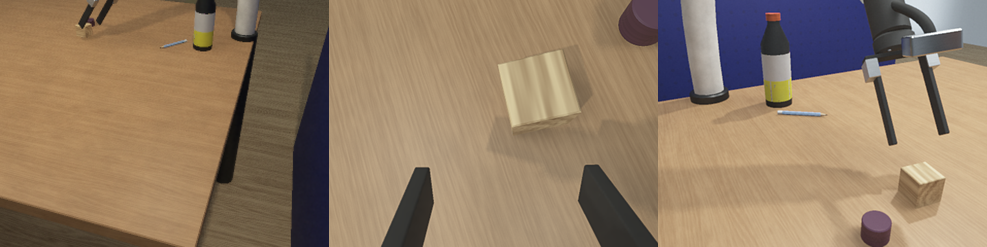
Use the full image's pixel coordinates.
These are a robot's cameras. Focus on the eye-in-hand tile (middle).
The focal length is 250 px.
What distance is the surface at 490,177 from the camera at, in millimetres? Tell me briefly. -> The surface at 490,177 appears at a camera distance of 170 millimetres.
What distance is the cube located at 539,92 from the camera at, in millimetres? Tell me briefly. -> The cube located at 539,92 appears at a camera distance of 138 millimetres.
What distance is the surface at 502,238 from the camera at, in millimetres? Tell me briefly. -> The surface at 502,238 appears at a camera distance of 163 millimetres.
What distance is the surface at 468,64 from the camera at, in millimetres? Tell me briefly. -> The surface at 468,64 appears at a camera distance of 186 millimetres.
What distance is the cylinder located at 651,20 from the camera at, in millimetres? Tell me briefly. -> The cylinder located at 651,20 appears at a camera distance of 155 millimetres.
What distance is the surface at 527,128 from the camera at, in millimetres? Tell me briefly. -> The surface at 527,128 appears at a camera distance of 154 millimetres.
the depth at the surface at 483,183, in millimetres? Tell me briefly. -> Along the camera's viewing axis, the surface at 483,183 is 170 millimetres out.
